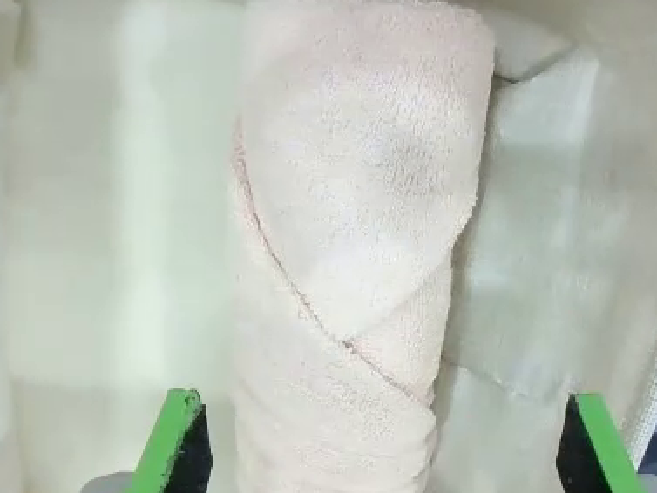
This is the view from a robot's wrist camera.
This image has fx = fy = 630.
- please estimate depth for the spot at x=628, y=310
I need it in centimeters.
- 17.4 cm
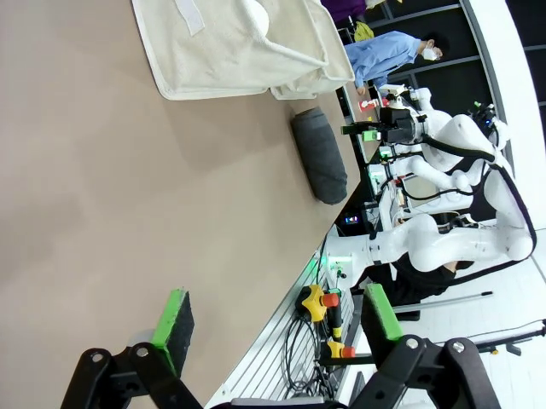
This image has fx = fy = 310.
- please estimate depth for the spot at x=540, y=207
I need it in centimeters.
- 296.1 cm
